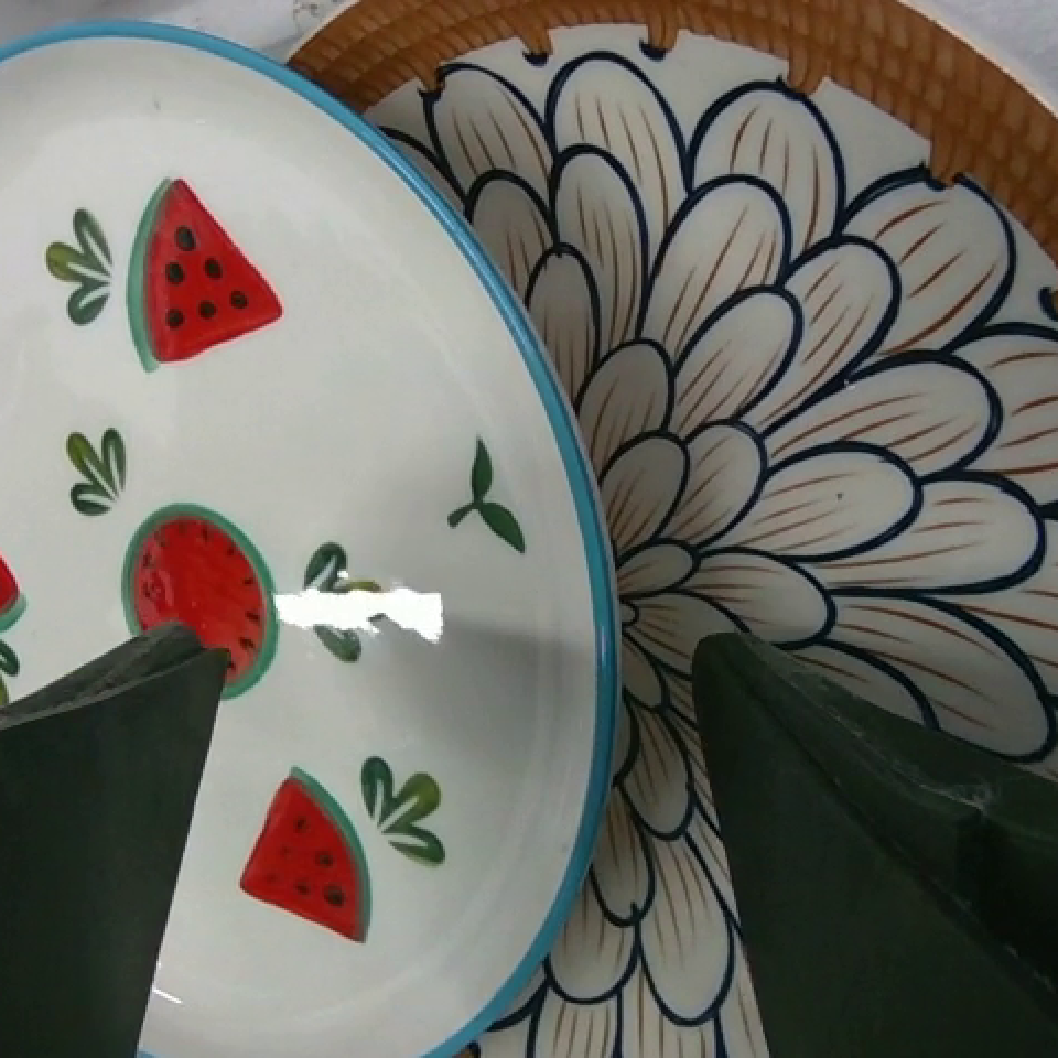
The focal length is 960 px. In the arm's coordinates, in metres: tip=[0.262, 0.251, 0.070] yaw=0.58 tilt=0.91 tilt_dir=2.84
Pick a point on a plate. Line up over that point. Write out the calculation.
Plate: pixel (184, 391)
Going straight down, the gripper lands at: (492, 628)
Offset right in the picture ~ -0.067 m
Offset up in the picture ~ 0.036 m
Picture right, in the arm's axes = (cos(yaw), sin(yaw)) = (cos(0.58), sin(0.58)) = (0.836, 0.548)
Picture up, in the arm's axes = (-sin(yaw), cos(yaw)) = (-0.548, 0.836)
Move = offset right * picture right + offset up * picture up = -0.067 * (0.836, 0.548) + 0.036 * (-0.548, 0.836) = (-0.076, -0.007) m
Goal = tip + move = (0.262, 0.251) + (-0.076, -0.007) = (0.186, 0.244) m
Distance to move = sqrt((-0.076)**2 + (-0.007)**2) = 0.076 m
Lined up already (within 0.02 m)? 0.076 >= 0.02, so no
